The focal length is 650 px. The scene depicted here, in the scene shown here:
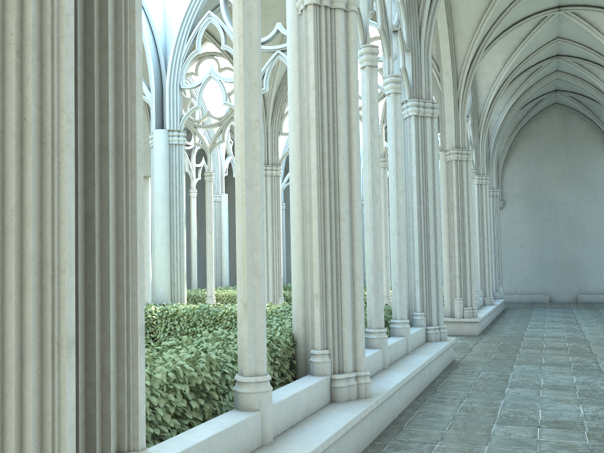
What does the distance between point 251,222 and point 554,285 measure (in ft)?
77.7

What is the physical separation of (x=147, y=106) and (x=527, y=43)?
10120 millimetres

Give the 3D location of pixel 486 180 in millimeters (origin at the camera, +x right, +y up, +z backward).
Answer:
(5267, 1315, -18778)

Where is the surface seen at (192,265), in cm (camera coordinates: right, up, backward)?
(-343, -121, -2016)

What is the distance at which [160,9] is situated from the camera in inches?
508

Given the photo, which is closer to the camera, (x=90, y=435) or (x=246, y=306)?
(x=90, y=435)

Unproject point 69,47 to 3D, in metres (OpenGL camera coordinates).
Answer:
(-0.81, 0.62, -2.22)

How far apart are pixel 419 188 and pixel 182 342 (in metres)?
5.51

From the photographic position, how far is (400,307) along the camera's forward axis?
8.54 metres

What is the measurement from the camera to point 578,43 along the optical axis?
18.2m

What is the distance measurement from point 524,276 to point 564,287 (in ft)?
4.97

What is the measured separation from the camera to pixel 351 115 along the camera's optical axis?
19.2ft

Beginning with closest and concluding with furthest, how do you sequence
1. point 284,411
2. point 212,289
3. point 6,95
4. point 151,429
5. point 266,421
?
point 6,95
point 151,429
point 266,421
point 284,411
point 212,289

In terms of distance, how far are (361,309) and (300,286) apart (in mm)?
579

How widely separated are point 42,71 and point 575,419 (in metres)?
5.92

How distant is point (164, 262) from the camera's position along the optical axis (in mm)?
11512

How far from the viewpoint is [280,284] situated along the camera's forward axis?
1596cm

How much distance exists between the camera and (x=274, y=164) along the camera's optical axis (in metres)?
16.1

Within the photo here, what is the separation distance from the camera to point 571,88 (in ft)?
75.3

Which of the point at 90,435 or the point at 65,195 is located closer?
the point at 65,195

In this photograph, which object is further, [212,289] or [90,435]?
[212,289]

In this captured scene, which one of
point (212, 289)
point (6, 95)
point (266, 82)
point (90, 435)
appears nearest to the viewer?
point (6, 95)

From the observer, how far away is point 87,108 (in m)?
2.54
